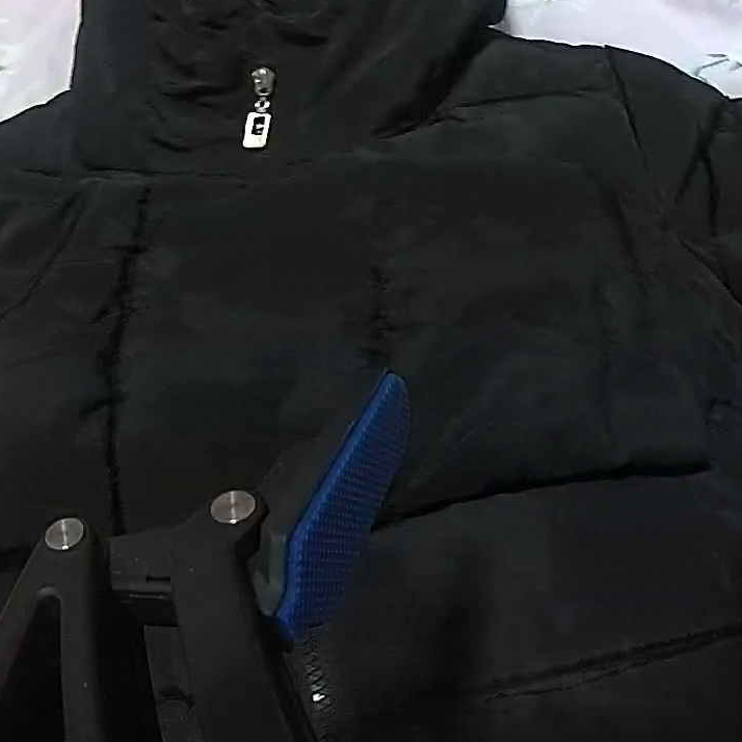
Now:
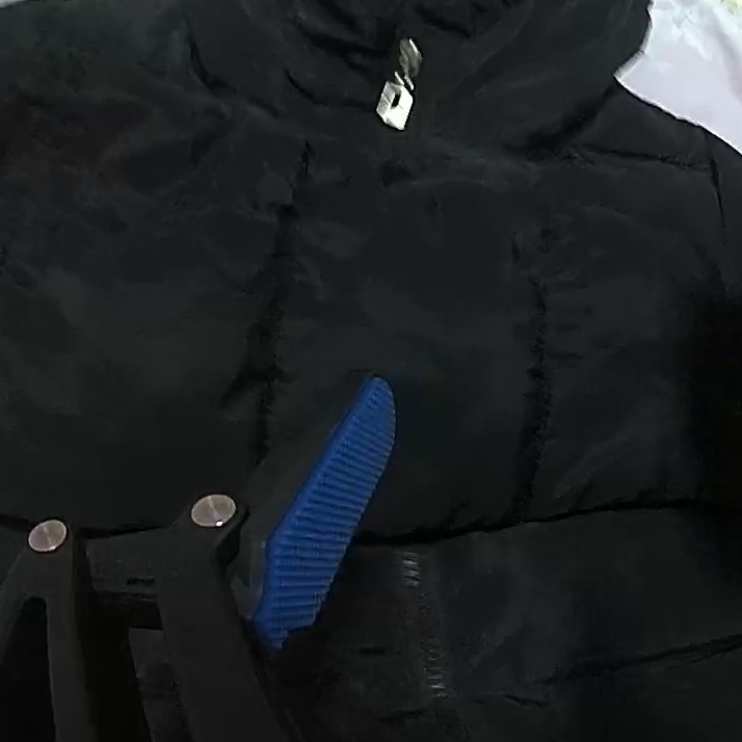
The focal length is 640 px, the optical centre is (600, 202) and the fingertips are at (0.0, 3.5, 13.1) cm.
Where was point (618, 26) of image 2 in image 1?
out of view
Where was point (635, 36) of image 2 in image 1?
out of view
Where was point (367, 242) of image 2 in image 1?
[184, 259]
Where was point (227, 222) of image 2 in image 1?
[74, 273]
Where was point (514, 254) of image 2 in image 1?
[346, 233]
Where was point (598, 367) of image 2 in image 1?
[446, 331]
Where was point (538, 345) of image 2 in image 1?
[374, 321]
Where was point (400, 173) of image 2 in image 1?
[236, 187]
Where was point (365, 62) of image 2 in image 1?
[217, 100]
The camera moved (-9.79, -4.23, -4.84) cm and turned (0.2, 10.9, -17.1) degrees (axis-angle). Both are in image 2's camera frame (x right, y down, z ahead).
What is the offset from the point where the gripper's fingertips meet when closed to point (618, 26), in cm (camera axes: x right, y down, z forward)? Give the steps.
Same point in image 1: out of view, so can't triangulate
Estimated depth ≈ 33.5 cm
Right of the camera ≈ 1.0 cm
Down from the camera ≈ -9.5 cm
Offset = (right, down, depth) - fingertips = (1.0, -9.5, 33.5) - (0.0, 3.5, 13.1) = (1.0, -13.0, 20.4) cm
If I closed now, would that point be between the fingertips? no
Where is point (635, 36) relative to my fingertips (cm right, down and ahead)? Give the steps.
Same point in image 1: out of view, so can't triangulate
Estimated depth ≈ 34.8 cm
Right of the camera ≈ 1.9 cm
Down from the camera ≈ -9.3 cm
Offset = (right, down, depth) - fingertips = (1.9, -9.3, 34.8) - (0.0, 3.5, 13.1) = (1.9, -12.8, 21.7) cm
If I closed now, would that point be between the fingertips? no
